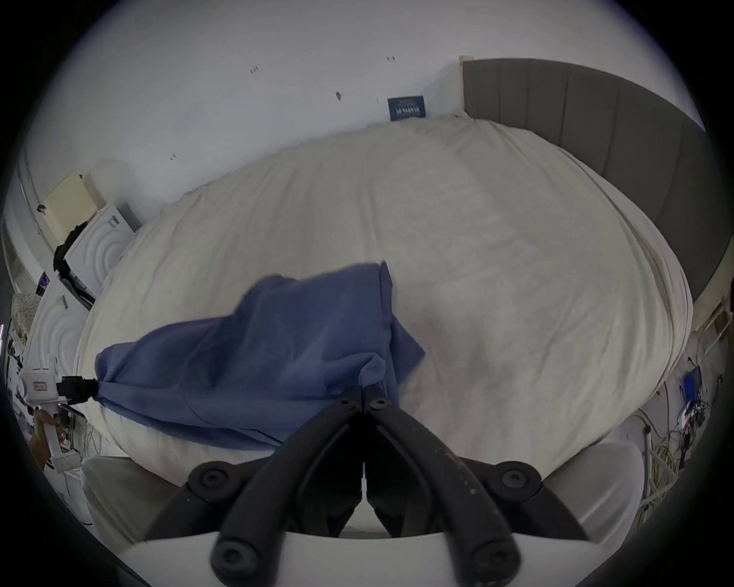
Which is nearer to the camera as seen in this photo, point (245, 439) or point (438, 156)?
point (245, 439)

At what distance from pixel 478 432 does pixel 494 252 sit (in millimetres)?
186

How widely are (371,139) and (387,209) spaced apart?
0.434m

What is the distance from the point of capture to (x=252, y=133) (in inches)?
30.50

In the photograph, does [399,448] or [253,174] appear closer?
[399,448]

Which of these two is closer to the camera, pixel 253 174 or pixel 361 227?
pixel 361 227

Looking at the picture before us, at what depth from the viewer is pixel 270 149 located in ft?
2.821

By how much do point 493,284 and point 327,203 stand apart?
28.0cm

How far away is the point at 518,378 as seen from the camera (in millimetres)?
141

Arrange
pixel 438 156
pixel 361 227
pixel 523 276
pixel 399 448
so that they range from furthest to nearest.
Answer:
pixel 438 156, pixel 361 227, pixel 523 276, pixel 399 448

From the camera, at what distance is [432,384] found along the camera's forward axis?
0.159m

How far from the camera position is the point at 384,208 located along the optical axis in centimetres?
30.0

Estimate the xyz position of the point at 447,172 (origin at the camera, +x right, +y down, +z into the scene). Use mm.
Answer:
(144, -219, 335)

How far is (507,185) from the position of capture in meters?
0.286

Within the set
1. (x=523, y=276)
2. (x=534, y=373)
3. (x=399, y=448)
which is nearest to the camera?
(x=399, y=448)

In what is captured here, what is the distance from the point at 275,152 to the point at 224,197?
1.830 ft

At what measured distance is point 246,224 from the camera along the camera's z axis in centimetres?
36.2

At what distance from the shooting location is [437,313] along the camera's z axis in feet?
0.631

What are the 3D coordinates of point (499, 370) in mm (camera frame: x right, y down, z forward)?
(108, 63, 149)

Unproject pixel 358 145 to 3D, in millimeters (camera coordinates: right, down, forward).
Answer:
(-24, -423, 525)

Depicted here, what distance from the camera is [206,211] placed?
491mm

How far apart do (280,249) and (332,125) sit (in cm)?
91.5

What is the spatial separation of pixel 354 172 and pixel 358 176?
0.088 ft
